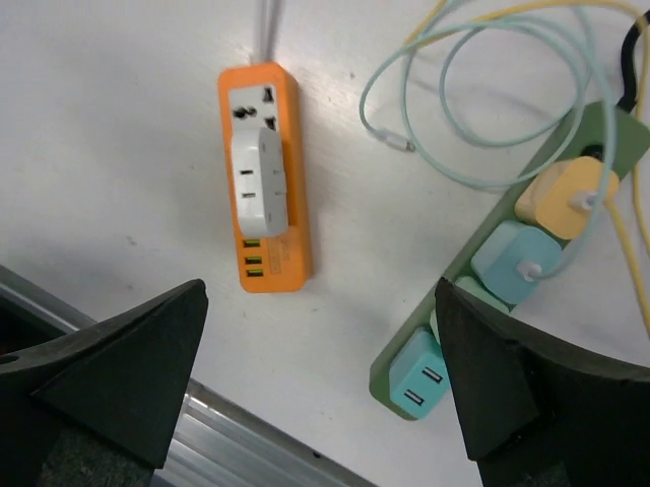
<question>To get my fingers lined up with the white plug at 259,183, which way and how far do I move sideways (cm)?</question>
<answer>3.6cm to the left</answer>
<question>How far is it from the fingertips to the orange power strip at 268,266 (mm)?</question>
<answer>143mm</answer>
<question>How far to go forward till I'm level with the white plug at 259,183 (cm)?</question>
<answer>8.3cm</answer>
